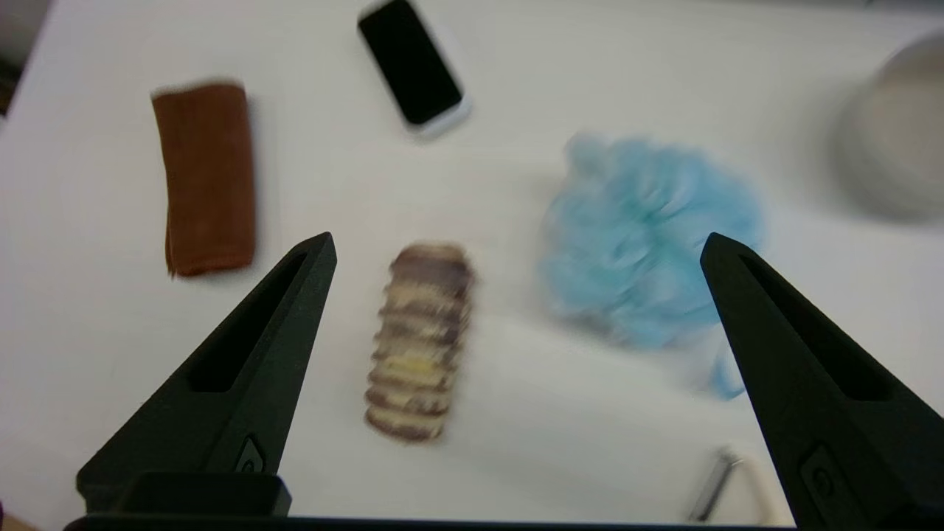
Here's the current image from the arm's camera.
The long bread — how wide is it in reality (millimeters)?
I'd put it at 69 mm.
Need depth of the long bread from the camera. Report lengths in millimeters.
Its depth is about 363 mm.
How far does the camera sit from the blue bath pouf (millimeters)?
Roughly 293 mm from the viewpoint.
What size is the long bread along its longest edge (millimeters)?
close to 153 mm
